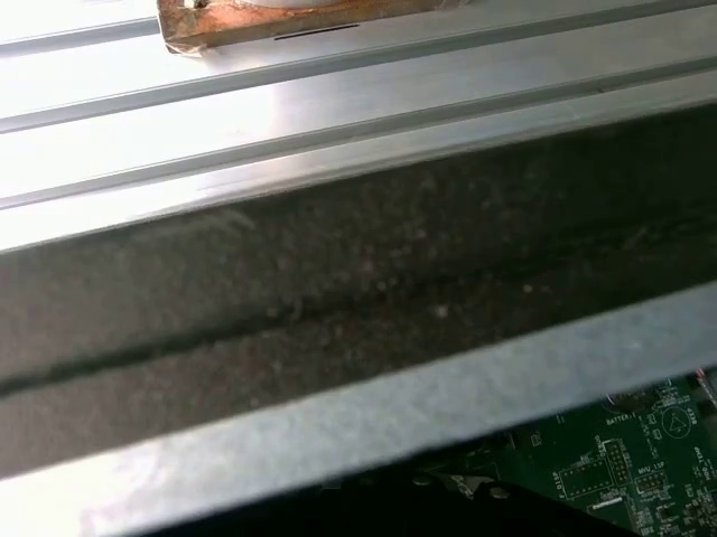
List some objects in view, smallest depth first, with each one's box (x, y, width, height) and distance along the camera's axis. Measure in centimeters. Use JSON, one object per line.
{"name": "green circuit board", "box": [450, 379, 267, 158], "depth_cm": 17.4}
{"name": "copper metal block", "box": [158, 0, 288, 53], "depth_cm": 21.1}

